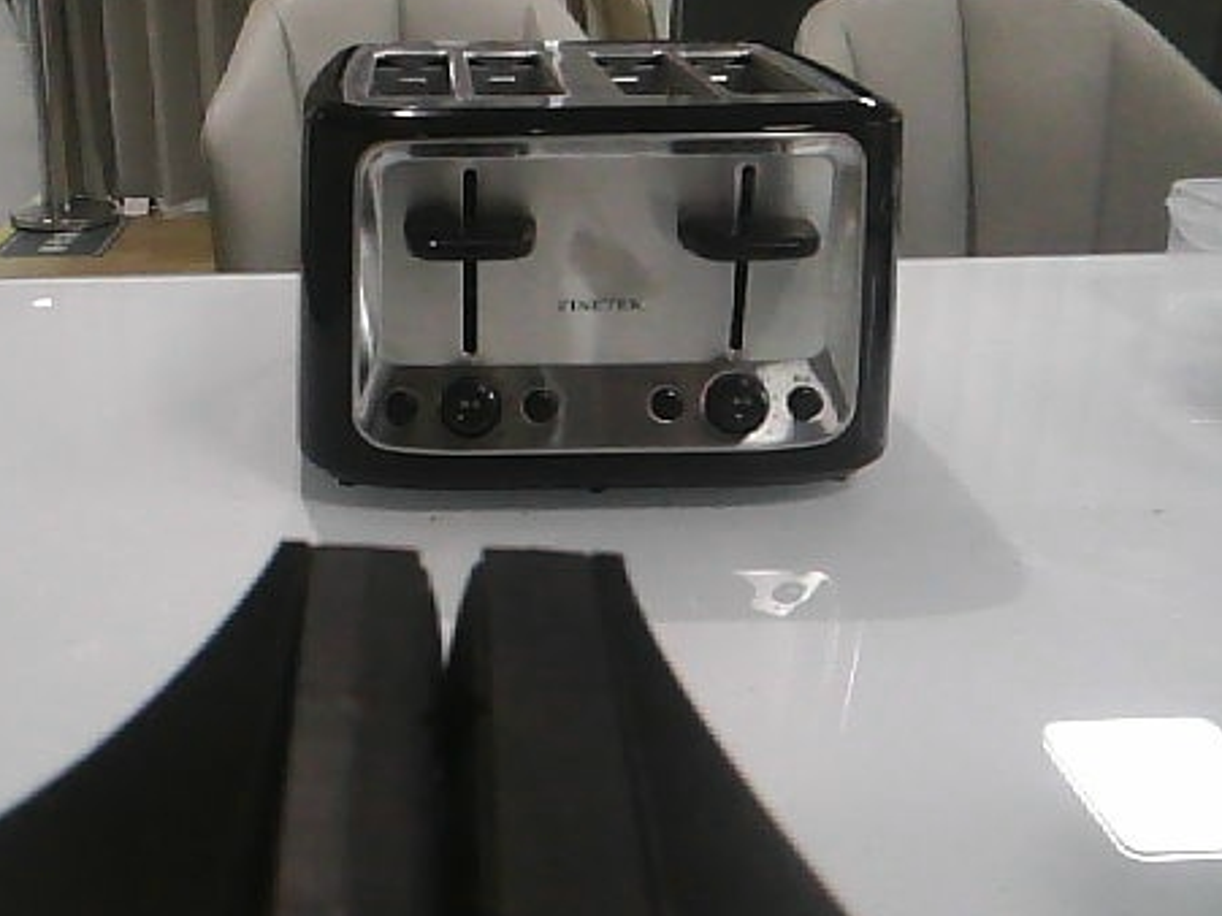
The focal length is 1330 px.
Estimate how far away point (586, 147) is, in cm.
54.4
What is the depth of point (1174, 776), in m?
0.416
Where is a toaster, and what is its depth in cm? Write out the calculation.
Location: (597, 264)
Edges: (302, 264), (892, 264)
Apparent span = 892 - 302 = 590 px
True span ~ 25.3 cm
Depth = focal length * true span / apparent span = 1330 * 25.3 / 590 = 57.0 cm
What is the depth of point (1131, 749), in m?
0.429
